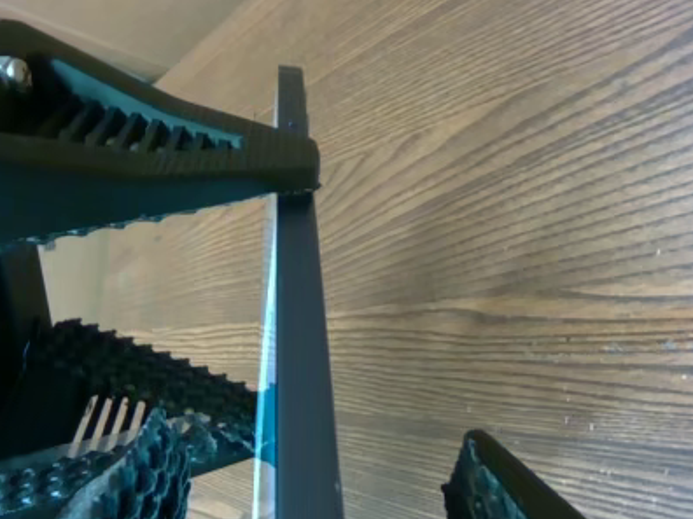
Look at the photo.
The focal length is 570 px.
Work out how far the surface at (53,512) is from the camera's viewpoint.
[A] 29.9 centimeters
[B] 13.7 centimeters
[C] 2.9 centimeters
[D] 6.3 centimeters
B
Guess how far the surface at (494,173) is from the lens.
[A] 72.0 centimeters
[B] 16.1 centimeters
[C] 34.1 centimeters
C
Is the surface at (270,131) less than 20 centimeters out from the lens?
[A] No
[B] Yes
B
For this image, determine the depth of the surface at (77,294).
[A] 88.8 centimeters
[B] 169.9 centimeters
A
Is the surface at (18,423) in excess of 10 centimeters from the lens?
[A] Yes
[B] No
A
